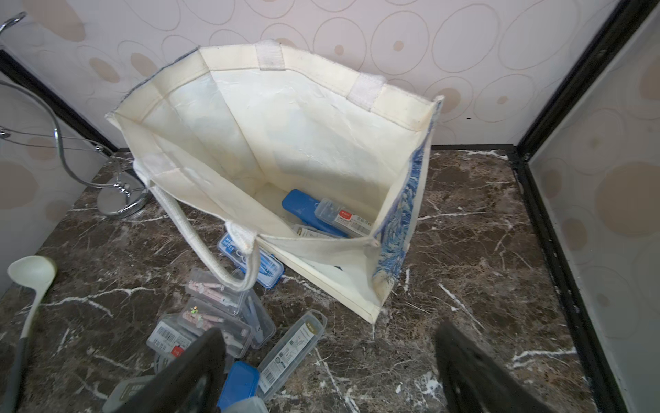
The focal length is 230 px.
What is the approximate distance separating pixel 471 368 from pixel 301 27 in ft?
1.663

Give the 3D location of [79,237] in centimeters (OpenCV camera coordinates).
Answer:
(-61.2, 7.6, 56.4)

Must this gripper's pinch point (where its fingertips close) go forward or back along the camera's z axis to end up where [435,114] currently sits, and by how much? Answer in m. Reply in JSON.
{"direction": "forward", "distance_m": 0.102}

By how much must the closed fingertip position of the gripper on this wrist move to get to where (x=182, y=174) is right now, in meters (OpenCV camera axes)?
(-0.165, -0.083, 0.164)

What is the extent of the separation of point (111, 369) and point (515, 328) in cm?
68.1

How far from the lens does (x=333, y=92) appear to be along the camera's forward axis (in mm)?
286

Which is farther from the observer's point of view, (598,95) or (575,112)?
(575,112)

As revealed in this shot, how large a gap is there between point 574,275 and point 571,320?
0.103 m

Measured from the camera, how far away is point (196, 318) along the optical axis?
396mm

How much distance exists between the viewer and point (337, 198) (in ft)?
1.514

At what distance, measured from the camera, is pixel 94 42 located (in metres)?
0.492

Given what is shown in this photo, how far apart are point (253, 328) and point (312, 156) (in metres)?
0.297

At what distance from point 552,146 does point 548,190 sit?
89 mm

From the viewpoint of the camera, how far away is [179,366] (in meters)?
0.071

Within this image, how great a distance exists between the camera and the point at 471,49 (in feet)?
1.366

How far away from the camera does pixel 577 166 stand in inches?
16.99

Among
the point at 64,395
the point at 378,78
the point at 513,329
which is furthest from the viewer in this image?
the point at 64,395

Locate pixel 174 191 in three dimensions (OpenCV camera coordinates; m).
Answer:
(-0.154, -0.012, 0.230)

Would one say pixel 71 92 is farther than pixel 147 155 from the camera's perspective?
Yes

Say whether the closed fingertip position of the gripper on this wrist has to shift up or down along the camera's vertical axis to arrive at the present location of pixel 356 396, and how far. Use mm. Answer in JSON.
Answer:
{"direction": "down", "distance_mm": 214}

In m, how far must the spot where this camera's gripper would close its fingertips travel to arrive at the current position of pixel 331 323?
0.331

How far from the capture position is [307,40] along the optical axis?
1.444 feet

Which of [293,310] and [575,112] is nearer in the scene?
[293,310]

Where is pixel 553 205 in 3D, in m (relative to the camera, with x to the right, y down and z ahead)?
(0.473, 0.002, 0.483)

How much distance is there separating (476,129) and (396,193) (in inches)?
19.99

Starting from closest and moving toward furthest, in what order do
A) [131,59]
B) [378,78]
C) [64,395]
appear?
[378,78], [64,395], [131,59]

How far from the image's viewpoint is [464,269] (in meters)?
0.411
